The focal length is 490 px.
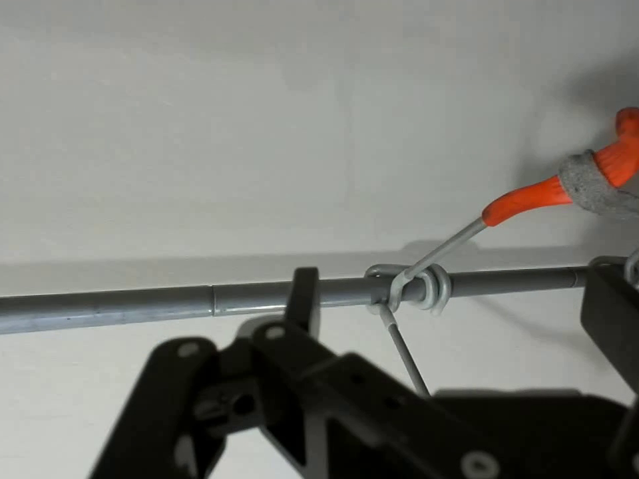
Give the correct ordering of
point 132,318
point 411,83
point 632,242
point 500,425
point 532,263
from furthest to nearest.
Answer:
1. point 632,242
2. point 532,263
3. point 411,83
4. point 132,318
5. point 500,425

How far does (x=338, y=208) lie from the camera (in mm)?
635

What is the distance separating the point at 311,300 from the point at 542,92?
74.8 centimetres

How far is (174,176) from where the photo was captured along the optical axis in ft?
1.825

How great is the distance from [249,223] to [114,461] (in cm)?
51.7

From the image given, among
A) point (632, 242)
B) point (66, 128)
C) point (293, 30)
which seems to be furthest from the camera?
point (632, 242)

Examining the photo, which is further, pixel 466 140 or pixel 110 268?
pixel 466 140

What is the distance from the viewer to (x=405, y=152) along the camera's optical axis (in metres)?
0.662

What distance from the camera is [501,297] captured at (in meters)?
0.757

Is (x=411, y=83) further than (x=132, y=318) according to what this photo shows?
Yes

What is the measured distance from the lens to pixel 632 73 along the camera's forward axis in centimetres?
81.8

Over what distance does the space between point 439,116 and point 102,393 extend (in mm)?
541

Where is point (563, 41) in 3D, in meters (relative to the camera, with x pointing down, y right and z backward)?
(-0.317, 0.389, -0.748)

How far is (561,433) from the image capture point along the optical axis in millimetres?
82

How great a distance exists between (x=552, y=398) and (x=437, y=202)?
2.029 feet

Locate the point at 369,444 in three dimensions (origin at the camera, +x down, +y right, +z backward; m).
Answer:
(0.034, 0.008, -0.081)

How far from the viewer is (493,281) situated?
1.845ft

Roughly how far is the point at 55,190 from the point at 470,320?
22.54 inches

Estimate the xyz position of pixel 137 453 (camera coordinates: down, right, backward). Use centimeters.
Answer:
(3.5, -2.9, -8.3)

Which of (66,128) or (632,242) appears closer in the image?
(66,128)

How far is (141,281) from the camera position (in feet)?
1.818

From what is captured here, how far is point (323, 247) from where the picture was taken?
0.632 metres

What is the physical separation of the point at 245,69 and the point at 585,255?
0.649 m
